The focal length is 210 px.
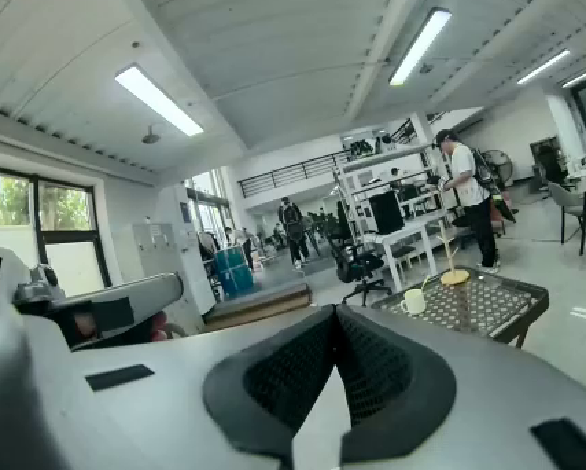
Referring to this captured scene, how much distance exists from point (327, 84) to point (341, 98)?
20.47 inches

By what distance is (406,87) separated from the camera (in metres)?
2.619

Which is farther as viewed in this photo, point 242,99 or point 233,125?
point 233,125

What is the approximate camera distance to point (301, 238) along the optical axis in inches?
189.24

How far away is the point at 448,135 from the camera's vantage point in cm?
170.3

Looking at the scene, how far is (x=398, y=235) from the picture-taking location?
2.145 meters

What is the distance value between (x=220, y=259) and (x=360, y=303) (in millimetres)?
3115

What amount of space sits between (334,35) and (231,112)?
165.0 centimetres

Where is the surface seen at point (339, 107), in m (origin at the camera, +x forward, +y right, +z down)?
(3.066, 0.725, -2.162)

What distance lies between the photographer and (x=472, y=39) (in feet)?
4.417

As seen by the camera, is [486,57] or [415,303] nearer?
[415,303]

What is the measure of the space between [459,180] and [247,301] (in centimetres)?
358.8

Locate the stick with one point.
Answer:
(448, 250)

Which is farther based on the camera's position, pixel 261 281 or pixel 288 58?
pixel 261 281

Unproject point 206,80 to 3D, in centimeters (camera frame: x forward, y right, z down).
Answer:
(183.6, -99.5, -157.0)

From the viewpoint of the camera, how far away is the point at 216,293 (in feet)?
15.634

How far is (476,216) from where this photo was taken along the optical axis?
165.9cm

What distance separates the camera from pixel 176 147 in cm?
310.8
